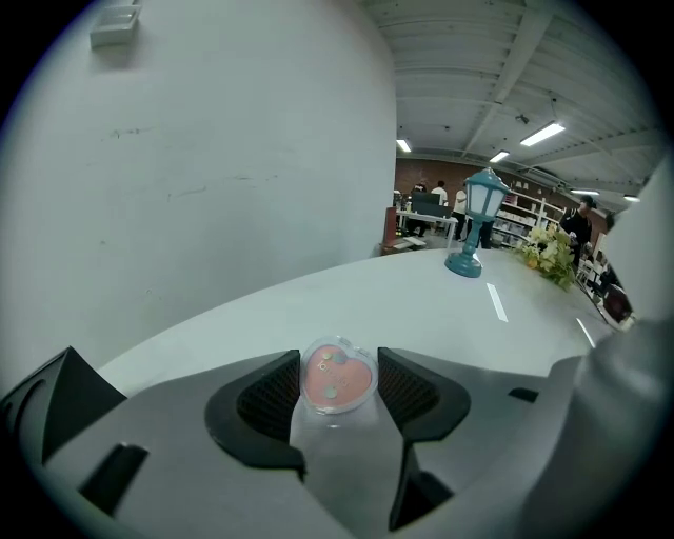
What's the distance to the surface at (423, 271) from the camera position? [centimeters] Approx. 26.4 cm.
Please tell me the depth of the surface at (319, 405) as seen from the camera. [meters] Approx. 0.078 m.
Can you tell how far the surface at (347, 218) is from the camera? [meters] Approx. 0.849 m.
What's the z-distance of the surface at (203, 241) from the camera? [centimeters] Approx. 30.3 cm.
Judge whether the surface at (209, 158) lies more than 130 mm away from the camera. Yep.
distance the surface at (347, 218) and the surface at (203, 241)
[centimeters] Approx. 69.5 cm.
